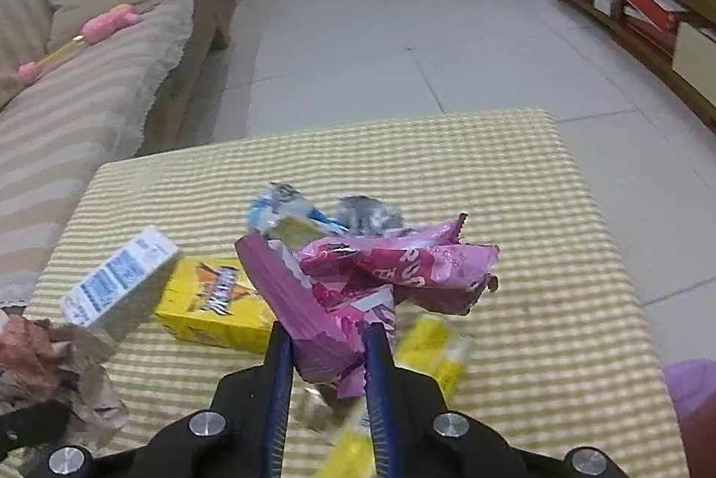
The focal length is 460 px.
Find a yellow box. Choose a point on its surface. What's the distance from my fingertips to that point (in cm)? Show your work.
Where the fingertips would meet: at (327, 352), depth ≈ 12.9 cm
Yellow box: at (210, 303), depth ≈ 30.9 cm
Ahead = object depth - fingertip depth = 30.9 - 12.9 = 18.0 cm
Right of the fingertips ≈ -8.0 cm
Down from the fingertips ≈ 1.8 cm
Total distance = √(ahead² + right² + down²) = √(18.0² + (-8.0)² + 1.8²) = 19.8 cm
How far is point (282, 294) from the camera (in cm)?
12.2
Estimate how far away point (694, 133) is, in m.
0.975
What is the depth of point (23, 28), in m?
1.195
